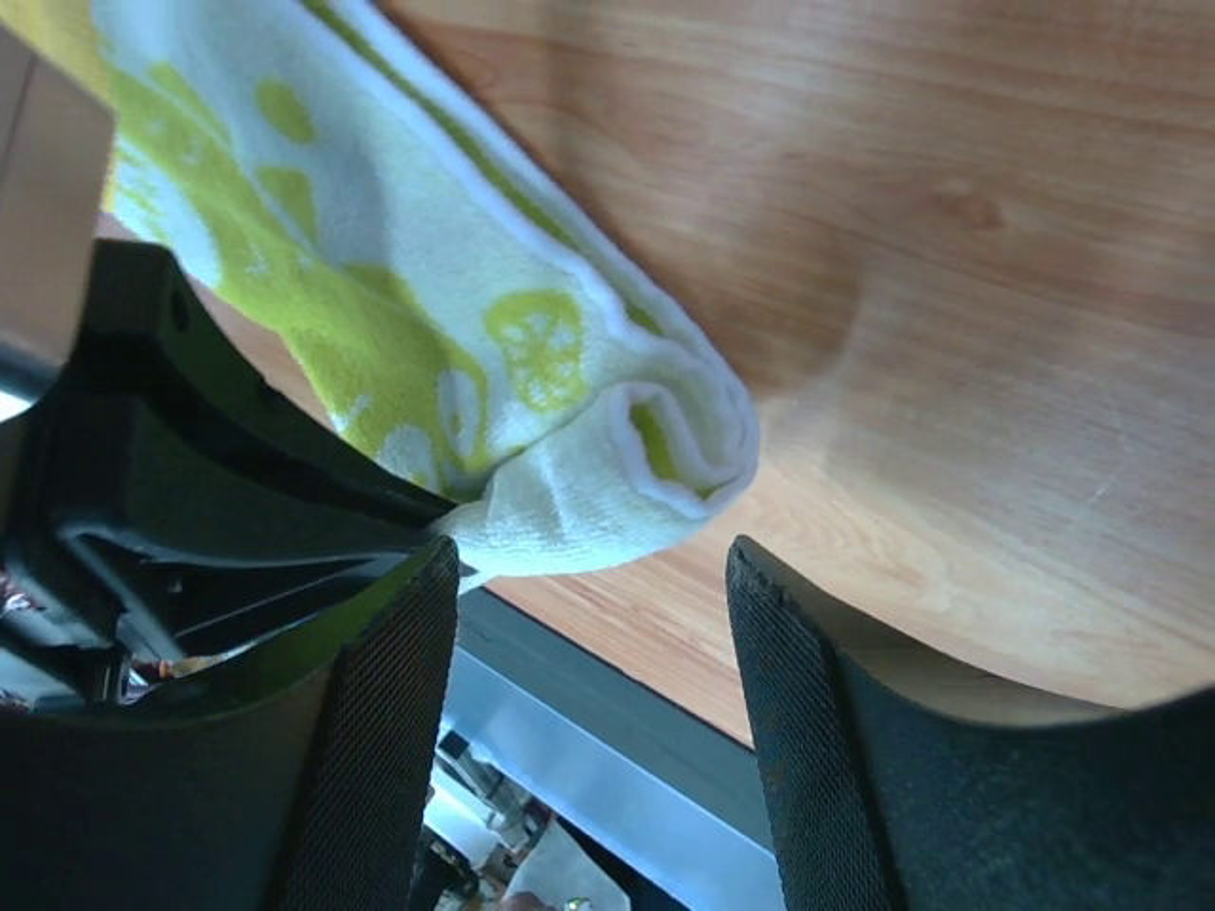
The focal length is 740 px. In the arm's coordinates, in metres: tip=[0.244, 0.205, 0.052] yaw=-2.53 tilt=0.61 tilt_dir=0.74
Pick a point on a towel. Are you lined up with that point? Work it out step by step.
Towel: at (479, 340)
Spot straight below the gripper: (596, 548)
Gap right in the picture ≈ -0.049 m
Gap up in the picture ≈ 0.012 m
Picture right, in the arm's axes = (cos(yaw), sin(yaw)) = (cos(-2.53), sin(-2.53)) = (-0.819, -0.574)
Picture up, in the arm's axes = (-sin(yaw), cos(yaw)) = (0.574, -0.819)
Move = gap right × picture right + gap up × picture up = -0.049 × (-0.819, -0.574) + 0.012 × (0.574, -0.819) = (0.047, 0.018) m
New position = tip + move = (0.244, 0.205) + (0.047, 0.018) = (0.291, 0.223) m
Distance to move = √(0.047² + 0.018²) = 0.050 m
Lined up (within 0.02 m)? 0.050 ≥ 0.02, so no
